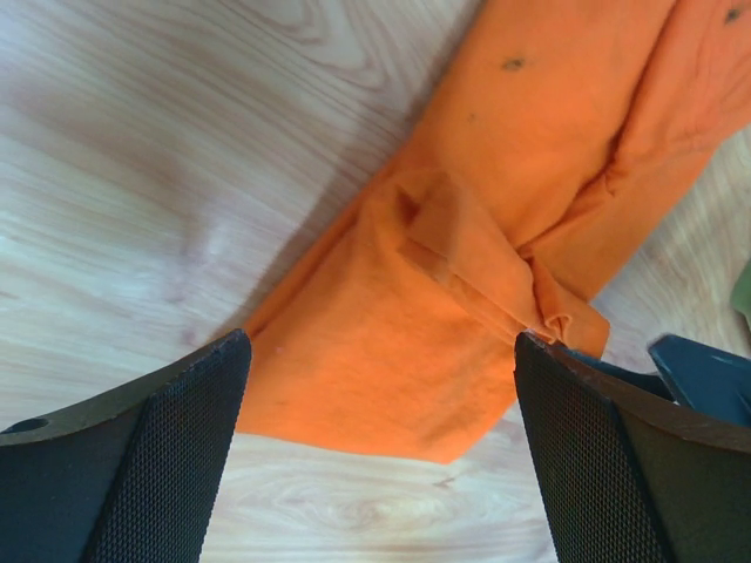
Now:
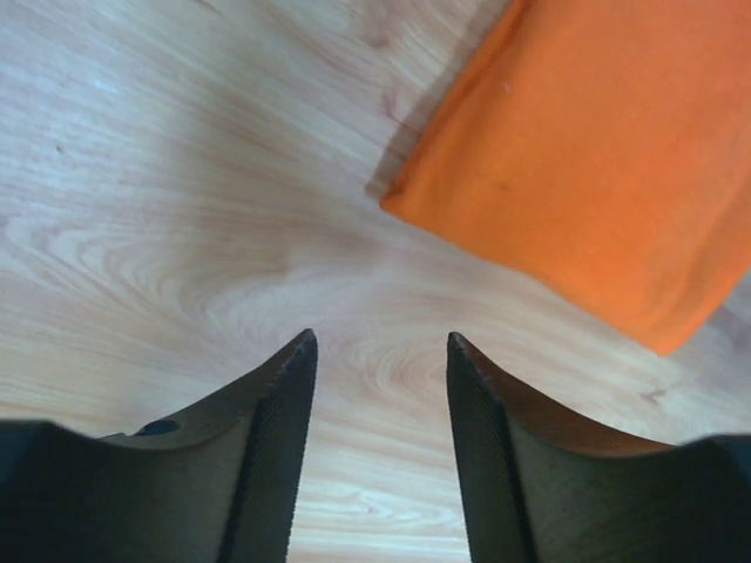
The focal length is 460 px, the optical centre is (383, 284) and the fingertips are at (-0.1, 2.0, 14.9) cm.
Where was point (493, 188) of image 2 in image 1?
[273, 405]
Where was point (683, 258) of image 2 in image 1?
[448, 416]
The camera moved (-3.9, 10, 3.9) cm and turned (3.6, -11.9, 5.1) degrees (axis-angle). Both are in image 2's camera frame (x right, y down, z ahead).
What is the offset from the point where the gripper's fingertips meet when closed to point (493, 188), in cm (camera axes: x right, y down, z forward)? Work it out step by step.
Match in image 1: (273, 405)
Lens distortion: small
Without the rotation = (273, 405) rotated by (-3.6, 11.9, -5.1) degrees = (382, 438)
Parallax in y = 438 - 188 = 250 px
Pixels from centre = 438 - 284 = 154 px
Depth = (focal length * move down - pixels from centre * move ahead) / parallax = (460 * 10 - 154 * 3.9) / 250 = (4600 - 600.6) / 250 = 3999.4 / 250 = 16.0 cm
Right of the camera = (x - centre x) * depth / focal length = (493 - 383) * 16.0 / 460 = 3.8 cm
Down from the camera = (y - centre y) * depth / focal length = (188 - 284) * 16.0 / 460 = -3.3 cm
From the fingertips = (right, down, depth) - fingertips = (3.8, -3.3, 16.0) - (-0.1, 2.0, 14.9) = (3.9, -5.3, 1.1) cm
Between the fingers? no
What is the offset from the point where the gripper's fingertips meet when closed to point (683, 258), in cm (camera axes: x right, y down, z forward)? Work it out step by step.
Match in image 1: (448, 416)
Lens distortion: small
Without the rotation = (448, 416) rotated by (-3.6, 11.9, -5.1) degrees = (566, 445)
Parallax in y = 445 - 258 = 187 px
Pixels from centre = 445 - 284 = 161 px
Depth = (focal length * move down - pixels from centre * move ahead) / parallax = (460 * 10 - 161 * 3.9) / 187 = (4600 - 627.9) / 187 = 3972.1 / 187 = 21.2 cm
Right of the camera: about 14.0 cm
Down from the camera: about -1.2 cm
From the fingertips = (right, down, depth) - fingertips = (14.0, -1.2, 21.2) - (-0.1, 2.0, 14.9) = (14.1, -3.2, 6.3) cm
Between the fingers? no
